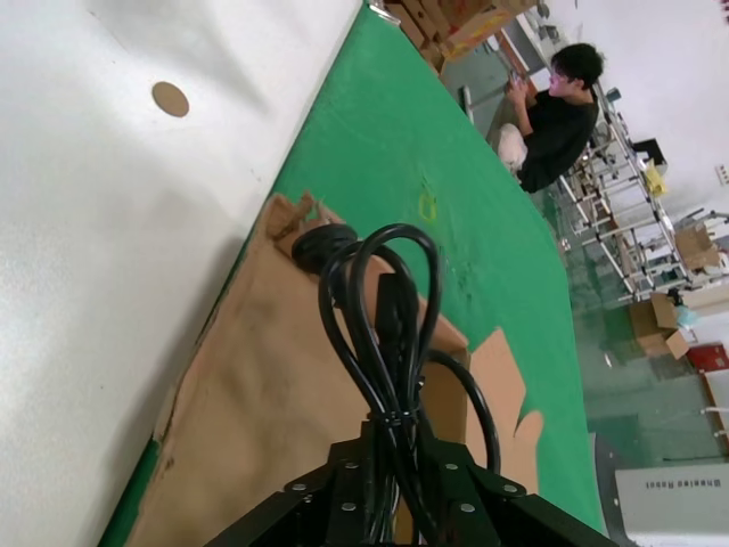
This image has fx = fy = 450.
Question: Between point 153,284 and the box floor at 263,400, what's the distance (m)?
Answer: 0.093 meters

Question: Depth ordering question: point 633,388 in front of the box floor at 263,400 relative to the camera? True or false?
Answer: false

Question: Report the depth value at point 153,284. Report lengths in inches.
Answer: 9.8 inches

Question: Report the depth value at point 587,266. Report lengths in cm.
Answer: 414.2 centimeters

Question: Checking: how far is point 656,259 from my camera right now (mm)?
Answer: 4825 millimeters

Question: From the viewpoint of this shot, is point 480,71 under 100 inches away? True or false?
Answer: false

